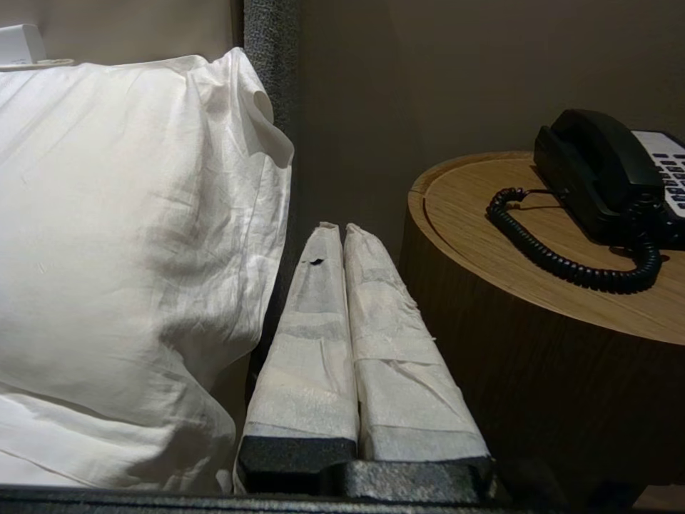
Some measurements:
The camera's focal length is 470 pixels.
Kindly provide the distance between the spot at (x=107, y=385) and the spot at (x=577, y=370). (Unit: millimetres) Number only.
348
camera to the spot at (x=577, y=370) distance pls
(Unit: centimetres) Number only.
38.3
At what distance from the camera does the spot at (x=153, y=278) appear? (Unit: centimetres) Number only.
30.6
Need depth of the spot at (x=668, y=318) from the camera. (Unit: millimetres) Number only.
383
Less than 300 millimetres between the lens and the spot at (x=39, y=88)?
No.
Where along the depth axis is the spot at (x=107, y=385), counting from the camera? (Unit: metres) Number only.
0.268
